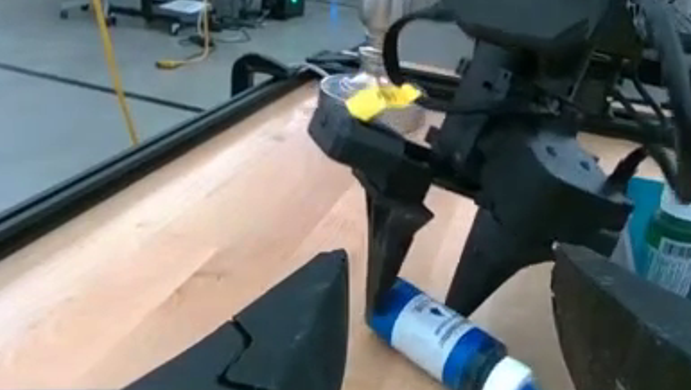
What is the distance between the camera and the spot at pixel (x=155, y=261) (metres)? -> approx. 0.391m
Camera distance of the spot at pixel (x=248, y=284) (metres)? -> approx. 0.376m
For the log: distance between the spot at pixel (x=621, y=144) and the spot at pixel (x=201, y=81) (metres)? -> approx. 2.783m
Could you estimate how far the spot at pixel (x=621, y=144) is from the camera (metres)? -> approx. 0.648m
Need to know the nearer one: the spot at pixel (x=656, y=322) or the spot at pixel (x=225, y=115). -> the spot at pixel (x=656, y=322)
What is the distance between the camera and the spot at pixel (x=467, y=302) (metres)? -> approx. 0.318m
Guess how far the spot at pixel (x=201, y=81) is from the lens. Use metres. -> approx. 3.152m
